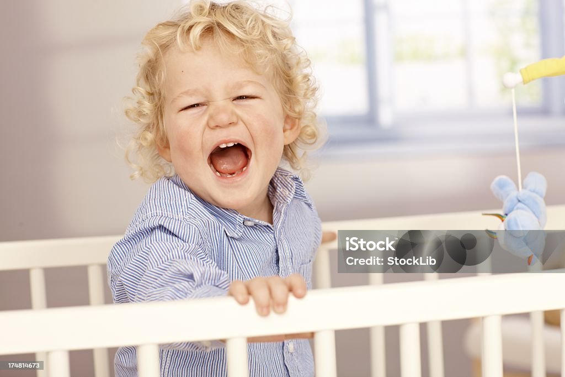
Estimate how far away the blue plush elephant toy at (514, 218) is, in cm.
108.6
